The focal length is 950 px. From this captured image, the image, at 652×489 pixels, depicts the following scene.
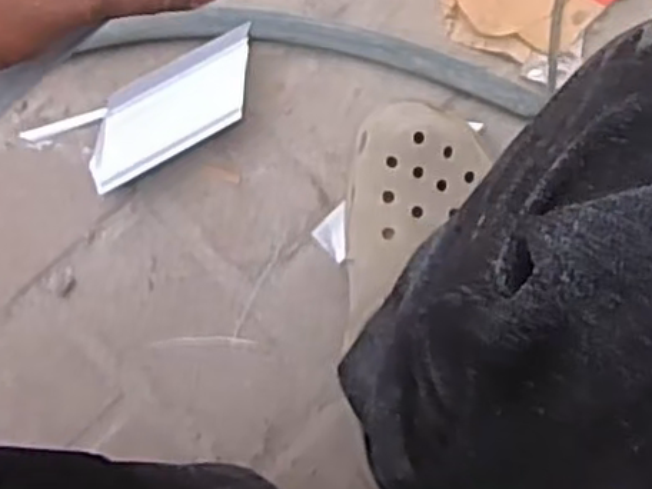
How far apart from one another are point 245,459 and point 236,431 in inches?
0.89

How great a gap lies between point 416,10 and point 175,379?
33.2 centimetres

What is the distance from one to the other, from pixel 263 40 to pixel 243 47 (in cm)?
1.8

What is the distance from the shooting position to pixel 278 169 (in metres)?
0.716

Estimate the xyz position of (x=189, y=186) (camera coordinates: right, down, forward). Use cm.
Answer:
(-10.0, -4.4, 71.3)

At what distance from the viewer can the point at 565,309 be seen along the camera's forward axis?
0.314m

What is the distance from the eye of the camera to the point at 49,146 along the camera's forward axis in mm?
702

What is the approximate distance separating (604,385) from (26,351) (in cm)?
50.9

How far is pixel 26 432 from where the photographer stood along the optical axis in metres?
0.724

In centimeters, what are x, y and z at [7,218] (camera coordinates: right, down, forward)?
(-22.8, -2.0, 70.6)

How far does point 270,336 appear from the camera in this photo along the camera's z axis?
0.738 metres

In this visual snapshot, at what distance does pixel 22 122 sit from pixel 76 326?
0.506ft

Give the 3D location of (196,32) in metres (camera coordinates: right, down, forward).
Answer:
(-0.094, -0.156, 0.697)

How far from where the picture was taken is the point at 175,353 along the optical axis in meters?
0.728

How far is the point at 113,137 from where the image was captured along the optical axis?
685mm

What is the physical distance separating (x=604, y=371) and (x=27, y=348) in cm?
51.0

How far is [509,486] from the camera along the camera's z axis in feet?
1.229

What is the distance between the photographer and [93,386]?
0.725 metres
